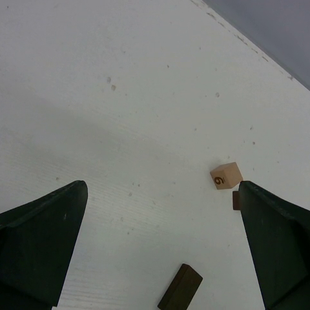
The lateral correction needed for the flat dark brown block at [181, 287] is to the right.
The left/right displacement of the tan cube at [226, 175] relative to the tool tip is 3 inches right.
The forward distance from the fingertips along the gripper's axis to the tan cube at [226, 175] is 5 inches.
